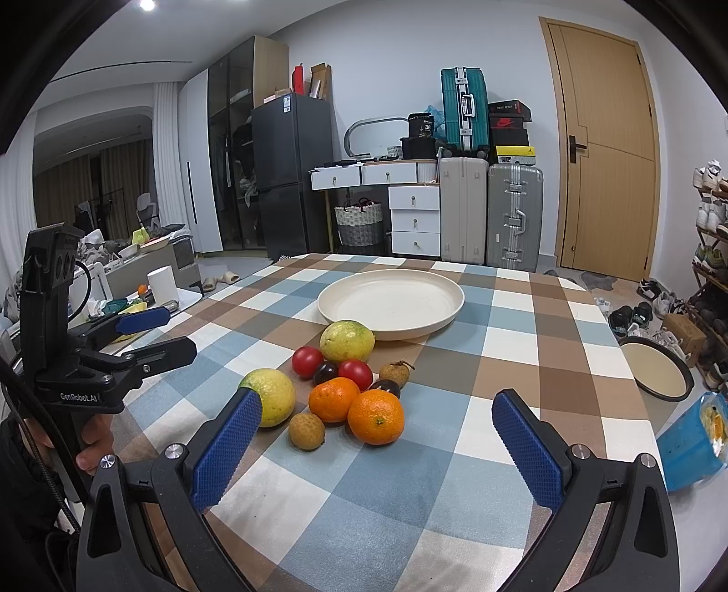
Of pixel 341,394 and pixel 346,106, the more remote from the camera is pixel 346,106.
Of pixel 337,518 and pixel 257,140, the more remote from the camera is pixel 257,140.
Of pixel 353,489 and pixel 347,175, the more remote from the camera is pixel 347,175.
